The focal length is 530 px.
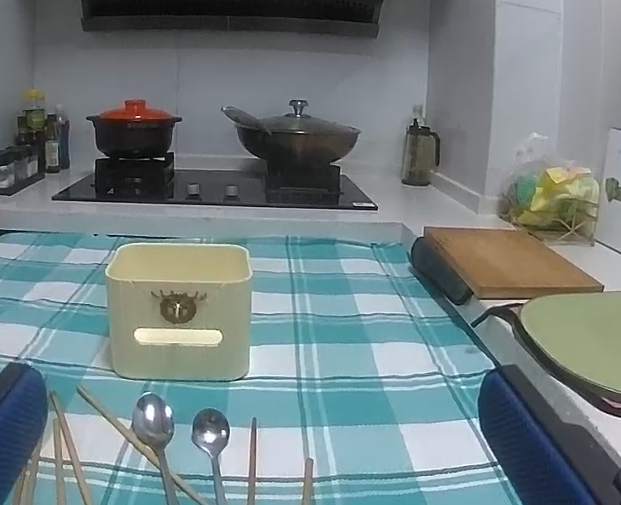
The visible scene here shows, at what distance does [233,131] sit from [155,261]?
0.989m

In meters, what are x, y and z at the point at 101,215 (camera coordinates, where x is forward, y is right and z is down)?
(1.010, -0.426, -0.073)

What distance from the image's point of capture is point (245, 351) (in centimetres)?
58.2

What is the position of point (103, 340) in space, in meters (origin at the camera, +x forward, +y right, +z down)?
(0.634, -0.265, 0.117)

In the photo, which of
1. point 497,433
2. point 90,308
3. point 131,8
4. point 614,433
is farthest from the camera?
point 131,8

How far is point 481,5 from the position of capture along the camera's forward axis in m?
1.117

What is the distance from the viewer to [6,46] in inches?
46.61

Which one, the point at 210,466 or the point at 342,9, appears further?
the point at 342,9

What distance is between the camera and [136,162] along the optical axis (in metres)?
1.257

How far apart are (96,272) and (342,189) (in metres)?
0.697

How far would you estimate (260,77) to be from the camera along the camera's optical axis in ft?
4.934

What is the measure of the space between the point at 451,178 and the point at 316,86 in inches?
19.48

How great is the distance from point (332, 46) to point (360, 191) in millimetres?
488

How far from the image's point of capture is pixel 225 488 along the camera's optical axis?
1.347 ft

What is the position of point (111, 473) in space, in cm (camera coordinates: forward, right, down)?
(40.5, -16.8, 19.7)

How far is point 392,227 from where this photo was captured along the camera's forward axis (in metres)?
1.080

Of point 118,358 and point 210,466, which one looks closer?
point 210,466

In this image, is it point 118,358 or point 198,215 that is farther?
point 198,215

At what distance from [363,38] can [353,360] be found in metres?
1.164

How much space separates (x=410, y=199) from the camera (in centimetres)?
131.2

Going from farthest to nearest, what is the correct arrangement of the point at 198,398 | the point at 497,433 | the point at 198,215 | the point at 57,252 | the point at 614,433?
the point at 198,215
the point at 57,252
the point at 198,398
the point at 614,433
the point at 497,433

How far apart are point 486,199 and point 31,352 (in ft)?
3.281

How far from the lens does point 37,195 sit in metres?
1.116
